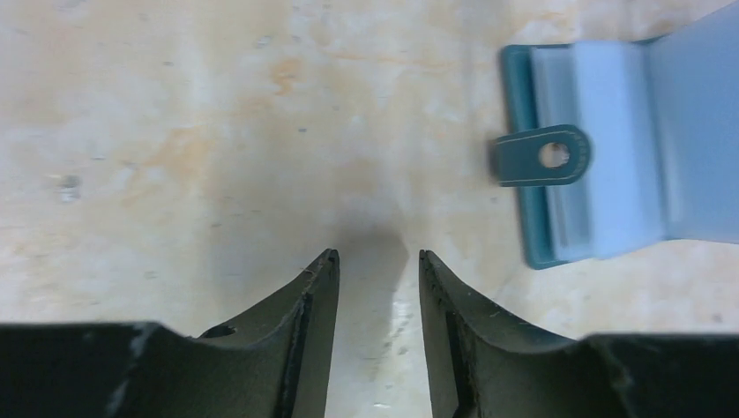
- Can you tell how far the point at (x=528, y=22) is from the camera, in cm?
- 18.0 cm.
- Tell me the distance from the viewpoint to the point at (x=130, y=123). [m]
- 0.137 m.
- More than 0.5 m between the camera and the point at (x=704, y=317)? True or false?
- False.
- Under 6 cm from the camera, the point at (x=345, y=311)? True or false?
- False.
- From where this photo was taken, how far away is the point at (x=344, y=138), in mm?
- 157 mm.
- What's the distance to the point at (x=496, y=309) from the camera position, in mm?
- 89 mm.
